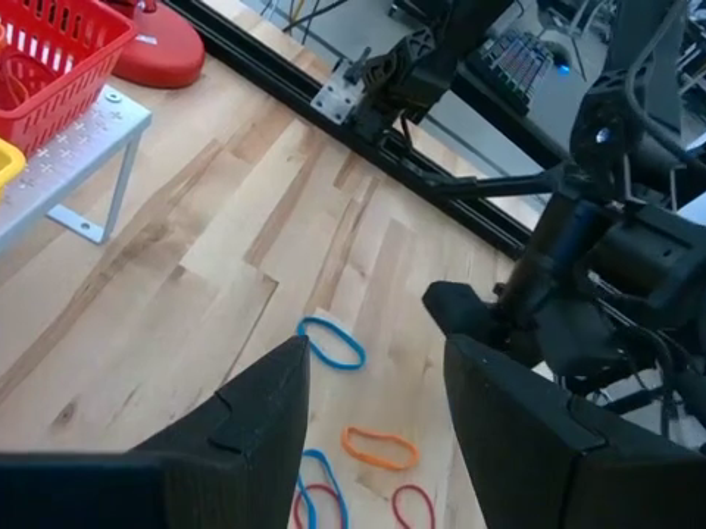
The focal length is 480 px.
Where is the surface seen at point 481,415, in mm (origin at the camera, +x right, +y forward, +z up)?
(23, 86, -27)

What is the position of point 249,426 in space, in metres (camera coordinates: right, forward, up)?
(-0.014, 0.063, -0.022)

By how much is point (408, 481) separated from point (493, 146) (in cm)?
260.4

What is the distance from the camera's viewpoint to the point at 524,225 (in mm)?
761

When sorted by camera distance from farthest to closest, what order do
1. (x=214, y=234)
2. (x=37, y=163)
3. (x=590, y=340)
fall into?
(x=214, y=234) > (x=590, y=340) > (x=37, y=163)

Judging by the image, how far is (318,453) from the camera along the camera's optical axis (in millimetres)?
383

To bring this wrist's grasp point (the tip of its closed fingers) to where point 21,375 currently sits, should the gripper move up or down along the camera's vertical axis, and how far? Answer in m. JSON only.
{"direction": "down", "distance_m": 0.054}

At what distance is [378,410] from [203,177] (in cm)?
29.5

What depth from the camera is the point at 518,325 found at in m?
0.413

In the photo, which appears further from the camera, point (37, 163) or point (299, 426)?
point (37, 163)

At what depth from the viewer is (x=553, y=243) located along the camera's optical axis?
38.7cm

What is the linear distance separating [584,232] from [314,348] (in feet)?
0.817

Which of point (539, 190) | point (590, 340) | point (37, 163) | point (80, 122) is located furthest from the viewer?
point (539, 190)

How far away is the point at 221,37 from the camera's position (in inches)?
25.78

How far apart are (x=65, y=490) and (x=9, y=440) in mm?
327

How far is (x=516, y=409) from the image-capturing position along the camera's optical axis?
0.074 metres

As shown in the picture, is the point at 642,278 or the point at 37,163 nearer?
the point at 37,163

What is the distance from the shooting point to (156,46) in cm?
53.3

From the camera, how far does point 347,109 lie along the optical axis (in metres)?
0.678

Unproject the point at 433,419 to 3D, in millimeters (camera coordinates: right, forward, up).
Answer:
(78, 466, -152)

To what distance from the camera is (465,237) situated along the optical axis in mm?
693

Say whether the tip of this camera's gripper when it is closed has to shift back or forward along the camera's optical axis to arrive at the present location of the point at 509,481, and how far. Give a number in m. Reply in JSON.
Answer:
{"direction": "back", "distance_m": 0.033}

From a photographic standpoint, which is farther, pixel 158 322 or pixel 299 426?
pixel 158 322

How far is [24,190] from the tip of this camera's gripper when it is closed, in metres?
0.221

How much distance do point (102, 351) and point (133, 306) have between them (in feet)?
0.149

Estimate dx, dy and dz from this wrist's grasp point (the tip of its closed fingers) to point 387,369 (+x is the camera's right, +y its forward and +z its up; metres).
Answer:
(0.027, 0.364, -0.084)

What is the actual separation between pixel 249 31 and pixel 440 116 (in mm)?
2149
